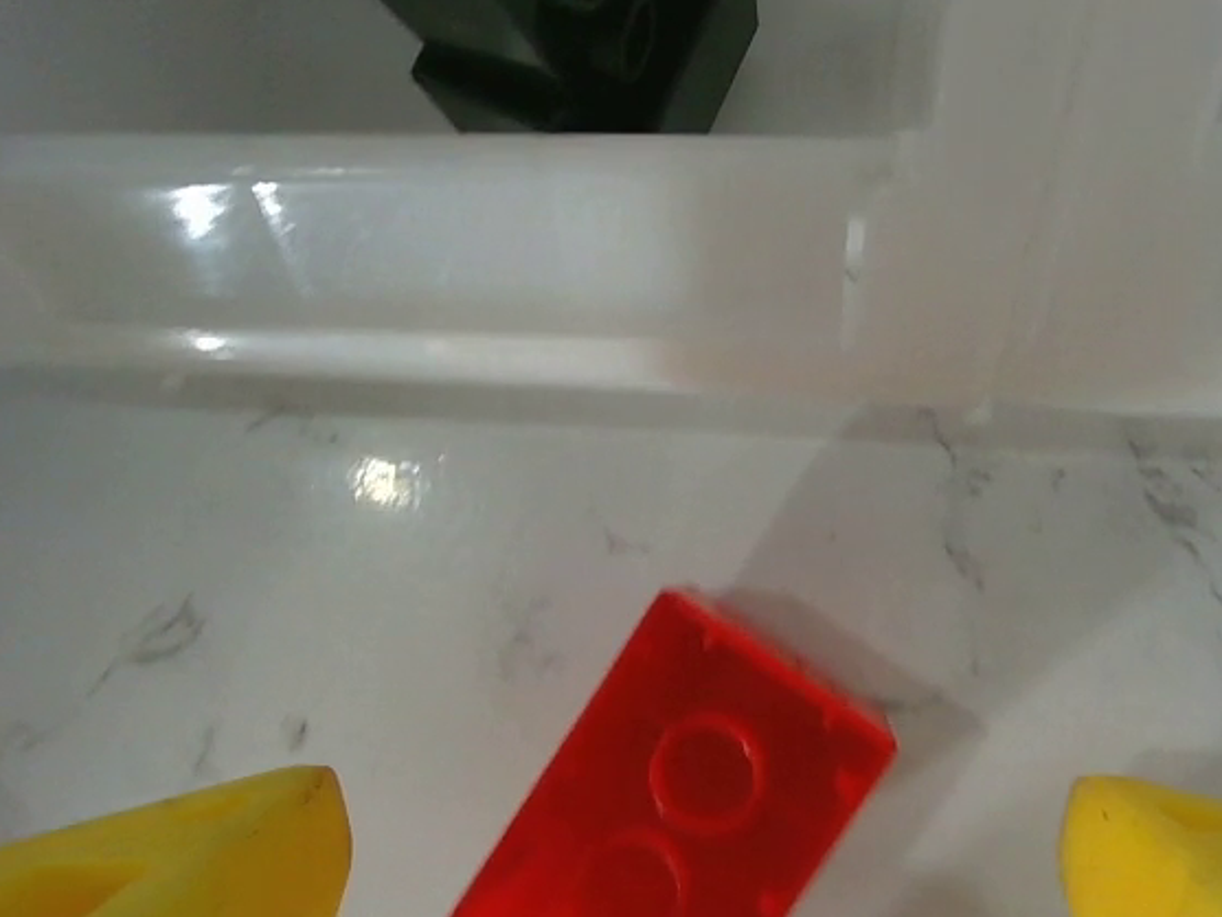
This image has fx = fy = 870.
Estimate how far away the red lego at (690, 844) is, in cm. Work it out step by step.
Actual size ~ 3.1 cm
Edges: (555, 755), (787, 909)
Size in pixels = sqrt((787 - 555)**2 + (909 - 755)**2) = 278 px
Depth = focal length * actual size / size in pixels = 870 * 3.1 / 278 = 9.7 cm
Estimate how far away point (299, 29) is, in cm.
13.5
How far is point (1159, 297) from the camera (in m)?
0.08
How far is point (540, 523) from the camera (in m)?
0.12
